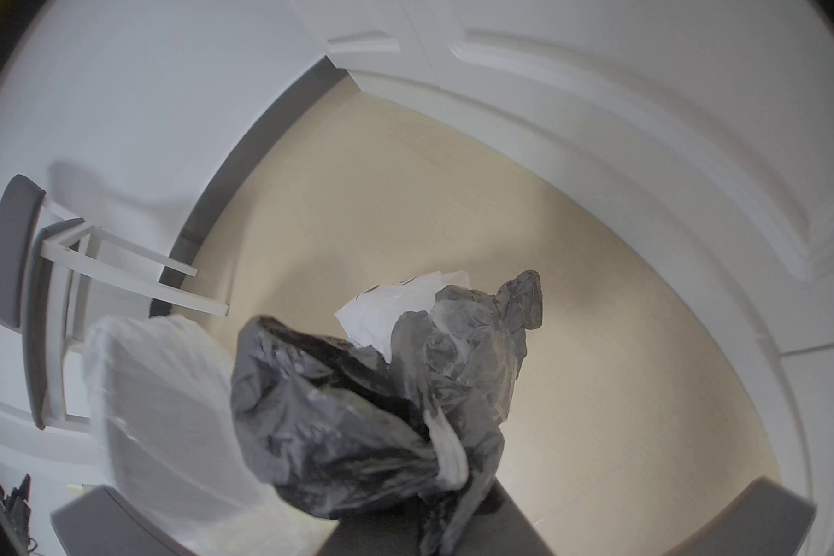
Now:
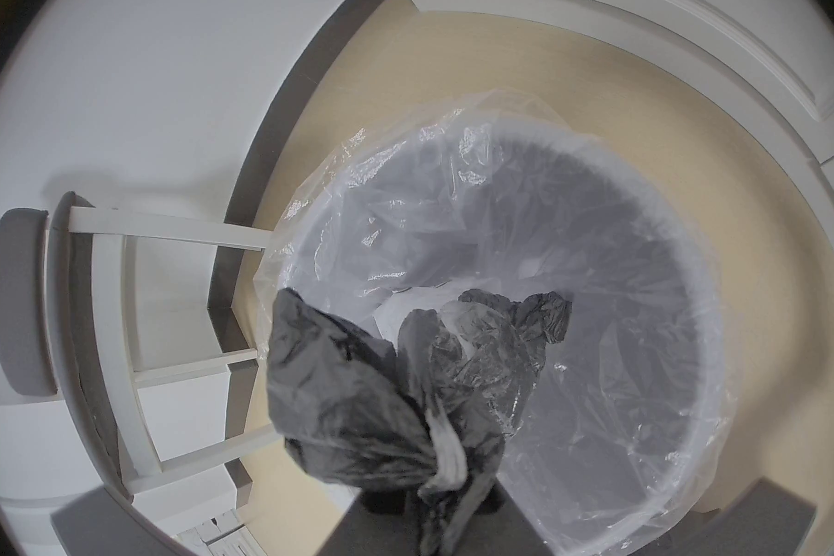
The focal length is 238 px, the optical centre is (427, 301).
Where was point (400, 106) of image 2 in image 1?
[294, 197]
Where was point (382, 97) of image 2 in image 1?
[290, 182]
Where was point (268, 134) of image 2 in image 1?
[223, 180]
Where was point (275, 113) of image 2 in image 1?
[232, 163]
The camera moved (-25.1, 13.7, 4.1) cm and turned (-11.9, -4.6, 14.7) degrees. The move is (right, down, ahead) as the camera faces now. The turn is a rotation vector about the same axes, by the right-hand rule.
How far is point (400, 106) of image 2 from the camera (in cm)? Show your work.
Same point in image 1: (294, 197)
Lens distortion: too large to triangulate
Depth ~ 36.7 cm
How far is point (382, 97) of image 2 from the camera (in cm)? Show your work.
Same point in image 1: (290, 182)
Lens distortion: too large to triangulate
Depth ~ 38.5 cm
